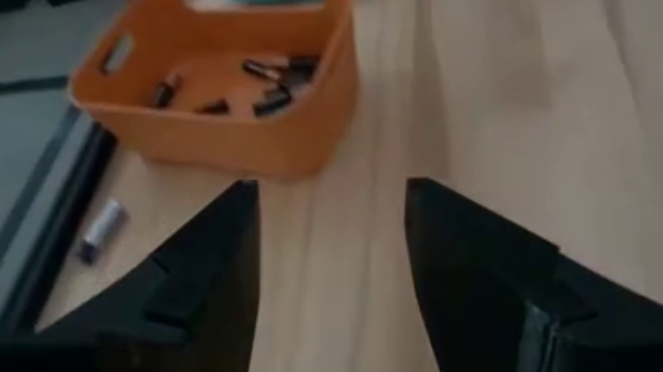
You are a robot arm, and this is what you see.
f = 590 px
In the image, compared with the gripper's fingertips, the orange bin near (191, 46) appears higher.
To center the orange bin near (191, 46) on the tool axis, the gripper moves 0.083 meters to the left and 0.075 meters down.
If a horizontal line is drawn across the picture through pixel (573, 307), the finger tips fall above it.
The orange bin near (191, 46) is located 0.430 meters from the end effector's fingertips.
